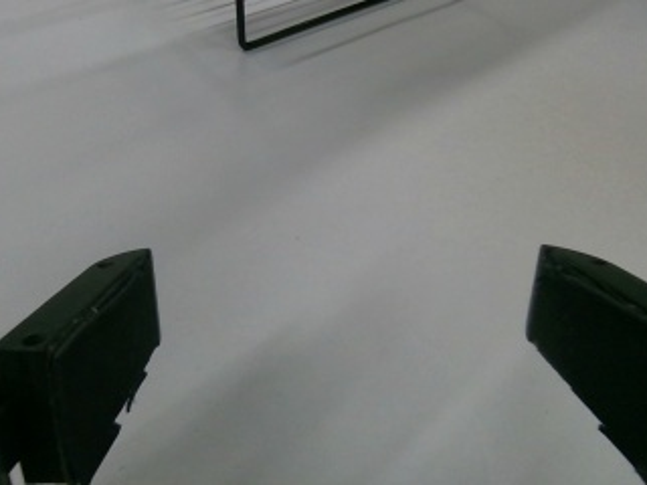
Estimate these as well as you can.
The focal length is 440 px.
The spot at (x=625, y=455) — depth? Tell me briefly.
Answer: It's 7.5 cm away.
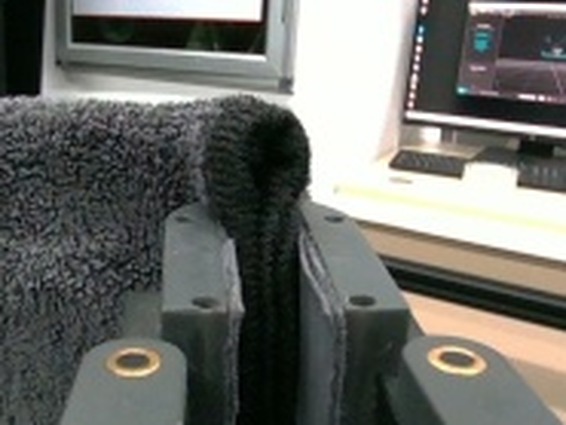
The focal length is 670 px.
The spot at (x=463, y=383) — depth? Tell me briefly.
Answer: It's 7.0 cm away.
